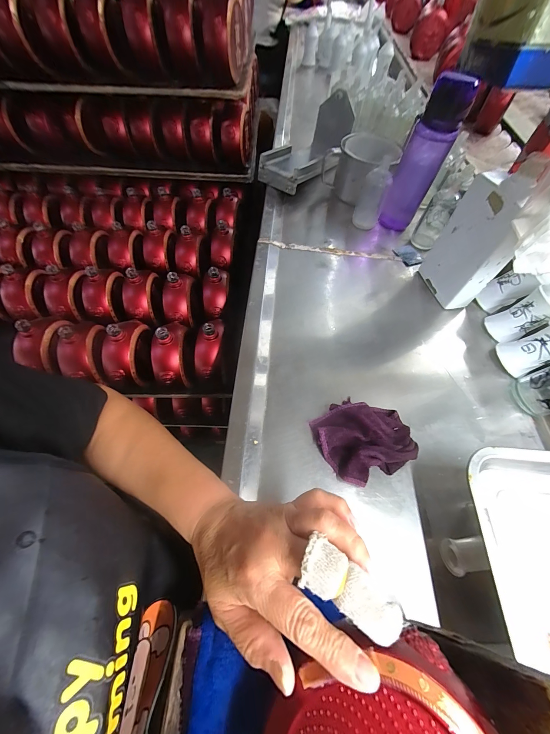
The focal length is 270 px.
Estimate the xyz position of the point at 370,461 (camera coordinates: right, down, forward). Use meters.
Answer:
(0.108, 0.107, 0.309)

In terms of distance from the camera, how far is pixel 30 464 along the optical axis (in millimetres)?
173

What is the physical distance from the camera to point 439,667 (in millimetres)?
160

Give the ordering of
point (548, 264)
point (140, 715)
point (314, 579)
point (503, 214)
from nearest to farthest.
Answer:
point (314, 579) < point (140, 715) < point (548, 264) < point (503, 214)

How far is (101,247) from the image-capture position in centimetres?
72.9

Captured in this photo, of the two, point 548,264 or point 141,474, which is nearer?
point 141,474

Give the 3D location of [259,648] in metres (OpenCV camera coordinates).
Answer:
(-0.010, 0.171, 0.166)

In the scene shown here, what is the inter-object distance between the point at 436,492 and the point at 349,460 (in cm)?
12.1

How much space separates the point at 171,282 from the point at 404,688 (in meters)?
0.631

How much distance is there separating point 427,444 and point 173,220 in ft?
2.783

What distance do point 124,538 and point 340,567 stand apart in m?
0.173

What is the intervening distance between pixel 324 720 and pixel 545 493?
0.961 feet

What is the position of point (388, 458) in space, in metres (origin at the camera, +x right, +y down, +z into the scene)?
(0.132, 0.107, 0.318)

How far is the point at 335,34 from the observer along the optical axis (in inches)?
48.18

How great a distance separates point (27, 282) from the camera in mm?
608

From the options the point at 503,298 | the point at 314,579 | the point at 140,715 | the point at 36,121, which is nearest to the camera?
the point at 314,579

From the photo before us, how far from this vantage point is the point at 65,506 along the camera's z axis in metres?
0.183

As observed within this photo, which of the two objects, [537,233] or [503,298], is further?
[503,298]

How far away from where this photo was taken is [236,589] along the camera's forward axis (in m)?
0.177

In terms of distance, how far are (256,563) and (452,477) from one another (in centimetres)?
28.1

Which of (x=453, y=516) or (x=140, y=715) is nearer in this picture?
(x=140, y=715)

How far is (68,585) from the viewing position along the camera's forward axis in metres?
0.170

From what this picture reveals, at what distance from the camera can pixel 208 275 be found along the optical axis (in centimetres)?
59.0
